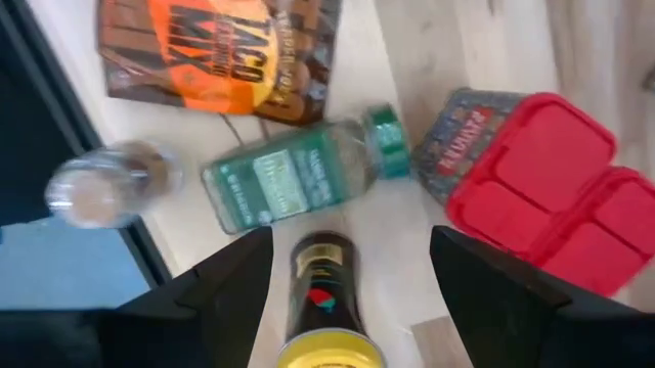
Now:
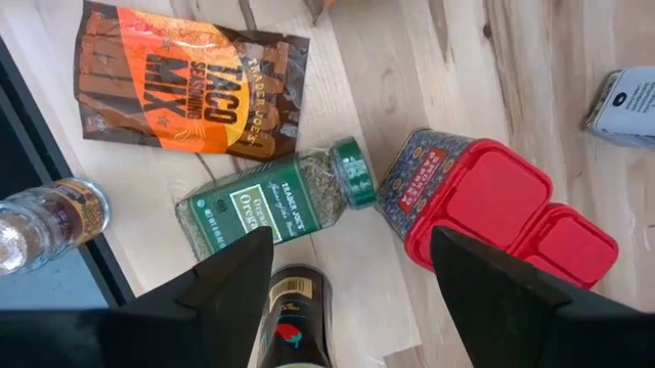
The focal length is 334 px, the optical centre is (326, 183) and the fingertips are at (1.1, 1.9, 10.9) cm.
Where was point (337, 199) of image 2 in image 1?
[367, 168]
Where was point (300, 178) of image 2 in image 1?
[328, 146]
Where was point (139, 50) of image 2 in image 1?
[162, 1]
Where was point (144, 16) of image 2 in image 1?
out of view
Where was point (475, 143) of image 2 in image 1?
[531, 97]
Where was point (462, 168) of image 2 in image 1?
[514, 125]
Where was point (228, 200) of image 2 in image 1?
[252, 166]
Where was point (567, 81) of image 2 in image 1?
[632, 32]
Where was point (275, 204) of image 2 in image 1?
[302, 173]
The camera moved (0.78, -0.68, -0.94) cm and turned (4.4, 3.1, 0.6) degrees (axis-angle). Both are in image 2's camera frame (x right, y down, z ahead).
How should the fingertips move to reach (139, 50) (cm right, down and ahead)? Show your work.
Same point in image 1: (162, 1)
Lens distortion: small
With the camera's turn undone = (162, 1) rotated by (-4.4, -3.1, -0.6) degrees = (144, 30)
Parallax in y = 30 - 50 = -20 px
Pixels from centre = 30 - 183 = -153 px
Depth = (focal length * move down - pixels from centre * move ahead) / parallax = (334 * (-0.68) - (-153) * (-0.94)) / (-20) = (-227.12 - 143.82) / (-20) = -370.94 / (-20) = 18.5 cm
Right of the camera = (x - centre x) * depth / focal length = (139 - 326) * 18.5 / 334 = -10.4 cm
Down from the camera = (y - centre y) * depth / focal length = (50 - 183) * 18.5 / 334 = -7.4 cm
Offset = (right, down, depth) - fingertips = (-10.4, -7.4, 18.5) - (1.1, 1.9, 10.9) = (-11.5, -9.3, 7.6) cm
Is that point where the fingertips would close? no
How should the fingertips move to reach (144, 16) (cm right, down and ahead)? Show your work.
Same point in image 1: out of view, so can't triangulate
Depth by eye ~ 18.4 cm
Right of the camera = (x - centre x) * depth / focal length = (144 - 326) * 18.4 / 334 = -10.0 cm
Down from the camera = (y - centre y) * depth / focal length = (16 - 183) * 18.4 / 334 = -9.2 cm
Offset = (right, down, depth) - fingertips = (-10.0, -9.2, 18.4) - (1.1, 1.9, 10.9) = (-11.1, -11.1, 7.5) cm
Is that point where the fingertips would close? no
